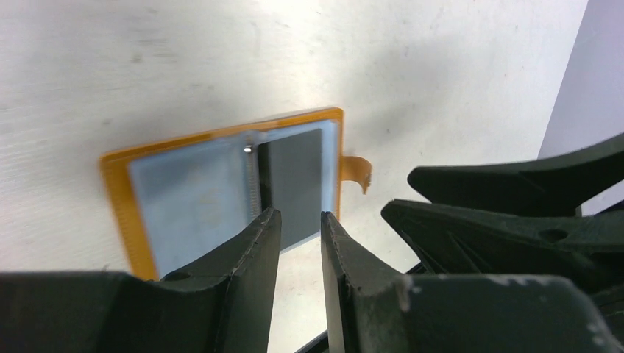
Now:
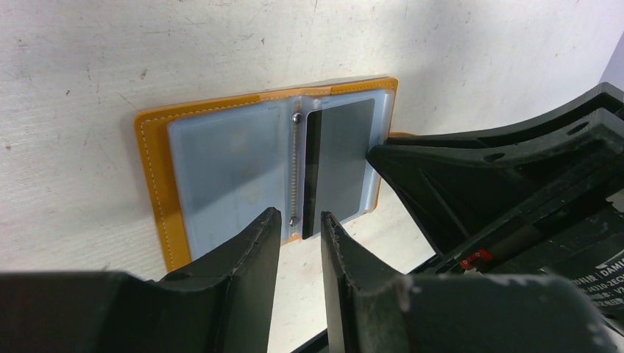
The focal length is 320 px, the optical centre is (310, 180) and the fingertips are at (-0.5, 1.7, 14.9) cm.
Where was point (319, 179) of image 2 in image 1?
[274, 200]
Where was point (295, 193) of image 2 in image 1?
[255, 212]
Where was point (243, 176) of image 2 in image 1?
[202, 201]
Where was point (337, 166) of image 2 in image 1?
[291, 187]
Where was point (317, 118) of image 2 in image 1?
[267, 147]
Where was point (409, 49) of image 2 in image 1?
[351, 82]
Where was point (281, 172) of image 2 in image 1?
[238, 197]
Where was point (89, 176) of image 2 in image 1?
[59, 210]
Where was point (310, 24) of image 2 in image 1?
[253, 70]
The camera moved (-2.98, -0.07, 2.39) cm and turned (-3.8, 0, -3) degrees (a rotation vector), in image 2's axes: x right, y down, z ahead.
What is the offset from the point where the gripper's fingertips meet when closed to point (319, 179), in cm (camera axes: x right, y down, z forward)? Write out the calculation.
In image 1: (274, 200)
Lens distortion: small
With the camera's turn undone = (274, 200) rotated by (3.8, 0, 3) degrees = (274, 177)
Parallax in x = 274 − 319 = -45 px
Pixels from centre = 274 − 310 = -36 px
Depth = (focal length × move right − pixels from centre × move ahead) / parallax = (320 × (-2.98) − (-36) × 2.39) / (-45) = (-953.6 − (-86.04)) / (-45) = -867.56 / (-45) = 19.3 cm
Right of the camera = (x − centre x) × depth / focal length = (319 − 310) × 19.3 / 320 = 0.5 cm
Down from the camera = (y − centre y) × depth / focal length = (179 − 180) × 19.3 / 320 = -0.1 cm
From the fingertips = (right, down, depth) − fingertips = (0.5, -0.1, 19.3) − (-0.5, 1.7, 14.9) = (1.0, -1.8, 4.4) cm
Is that point where the fingertips would close? no
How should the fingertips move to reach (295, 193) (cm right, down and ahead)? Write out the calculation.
In image 1: (255, 212)
Lens distortion: small
With the camera's turn undone = (255, 212) rotated by (3.8, 0, 3) degrees = (254, 188)
Parallax in x = 254 − 295 = -41 px
Pixels from centre = 254 − 310 = -56 px
Depth = (focal length × move right − pixels from centre × move ahead) / parallax = (320 × (-2.98) − (-56) × 2.39) / (-41) = (-953.6 − (-133.84)) / (-41) = -819.76 / (-41) = 20.0 cm
Right of the camera = (x − centre x) × depth / focal length = (295 − 310) × 20.0 / 320 = -0.9 cm
Down from the camera = (y − centre y) × depth / focal length = (193 − 180) × 20.0 / 320 = 0.8 cm
From the fingertips = (right, down, depth) − fingertips = (-0.9, 0.8, 20.0) − (-0.5, 1.7, 14.9) = (-0.4, -0.9, 5.1) cm
Is that point where the fingertips would close? no
